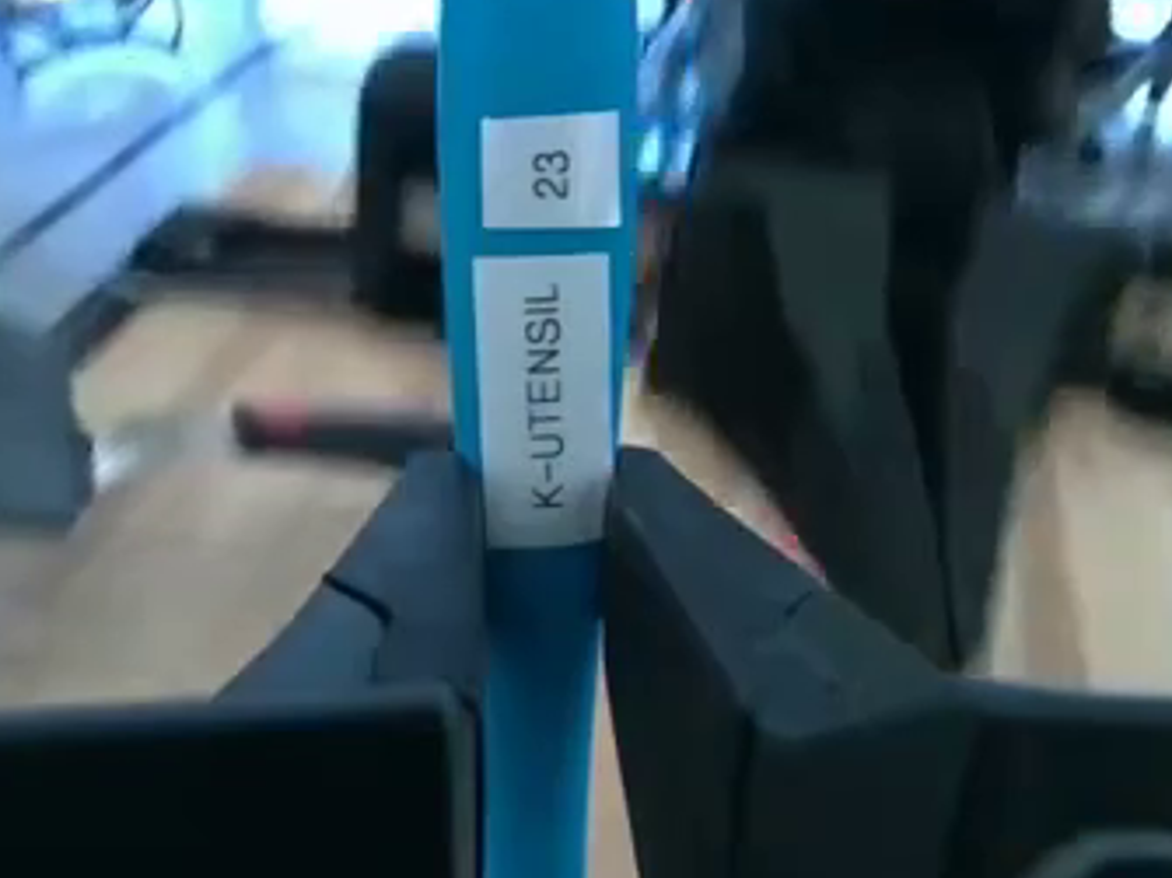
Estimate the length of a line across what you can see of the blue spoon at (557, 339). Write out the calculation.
Actual span ≈ 1.5 cm
Endpoints: (449, 339), (624, 339)
Span in pixels = 624 - 449 = 175 px
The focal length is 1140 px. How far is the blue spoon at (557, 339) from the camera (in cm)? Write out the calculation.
Depth = focal length × actual span / span in pixels = 1140 × 1.5 / 175 = 9.8 cm
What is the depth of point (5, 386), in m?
0.46
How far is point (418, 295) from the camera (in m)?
0.23
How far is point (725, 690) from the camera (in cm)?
6.8
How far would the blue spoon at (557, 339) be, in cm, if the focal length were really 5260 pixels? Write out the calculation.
Depth = focal length × actual span / span in pixels = 5260 × 1.5 / 175 = 45.1 cm
